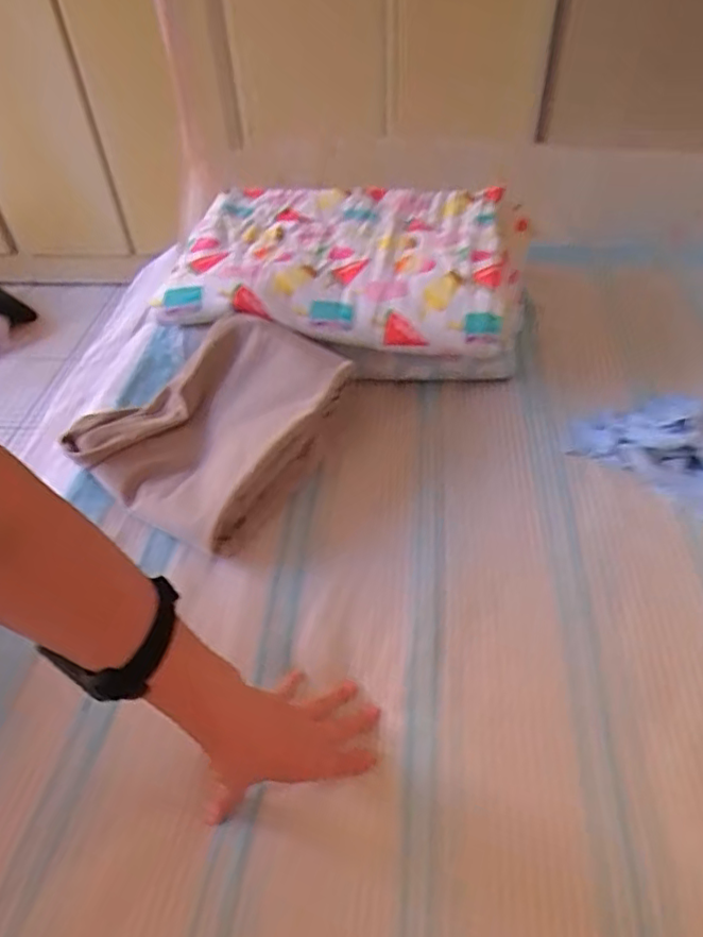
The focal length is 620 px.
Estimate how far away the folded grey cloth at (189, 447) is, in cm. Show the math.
Edge pixels: (295, 332), (128, 510)
Physical size ≈ 31.1 cm
Size in pixels = sqrt((295 - 128)^2 + (510 - 332)^2) = 244 px
Distance from the camera = focal length * physical size / size in pixels = 620 * 31.1 / 244 = 79.0 cm
